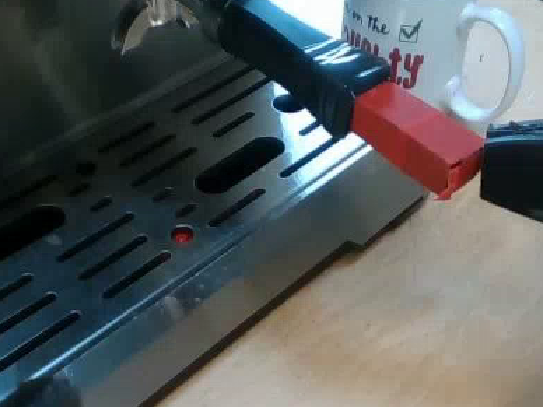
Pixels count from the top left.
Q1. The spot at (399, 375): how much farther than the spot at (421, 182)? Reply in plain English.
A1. Around 116 millimeters deeper.

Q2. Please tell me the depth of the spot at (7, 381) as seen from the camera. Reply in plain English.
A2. Roughly 328 millimeters from the viewpoint.

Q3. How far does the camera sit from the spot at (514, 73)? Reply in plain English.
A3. It's roughly 497 millimeters from the lens.

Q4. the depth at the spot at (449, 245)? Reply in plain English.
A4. That's 468 millimeters.

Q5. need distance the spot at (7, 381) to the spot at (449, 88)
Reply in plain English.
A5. About 326 millimeters.

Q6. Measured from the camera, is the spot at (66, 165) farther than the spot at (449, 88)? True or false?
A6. false

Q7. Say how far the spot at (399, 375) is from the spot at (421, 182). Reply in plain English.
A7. Just about 147 millimeters.

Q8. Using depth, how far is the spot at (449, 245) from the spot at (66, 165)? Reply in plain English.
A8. Around 208 millimeters.

